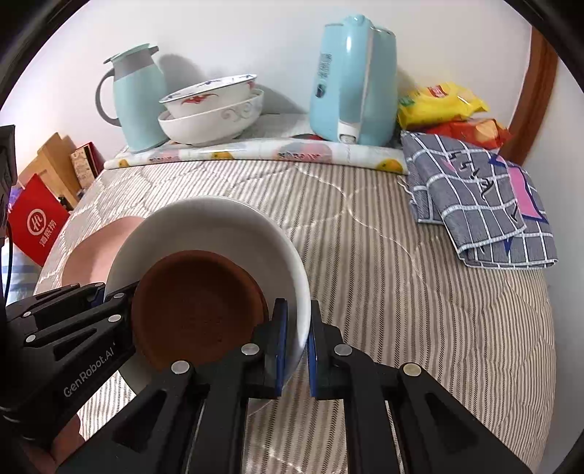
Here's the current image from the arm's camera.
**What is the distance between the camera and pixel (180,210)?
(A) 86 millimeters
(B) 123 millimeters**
B

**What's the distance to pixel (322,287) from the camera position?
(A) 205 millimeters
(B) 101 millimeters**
A

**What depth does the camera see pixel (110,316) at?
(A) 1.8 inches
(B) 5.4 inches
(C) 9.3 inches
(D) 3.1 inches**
D

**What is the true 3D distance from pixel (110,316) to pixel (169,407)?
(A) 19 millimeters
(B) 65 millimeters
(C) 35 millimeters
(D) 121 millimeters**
B

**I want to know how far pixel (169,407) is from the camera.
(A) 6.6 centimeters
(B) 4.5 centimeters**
B

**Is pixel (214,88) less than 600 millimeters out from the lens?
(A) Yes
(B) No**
A

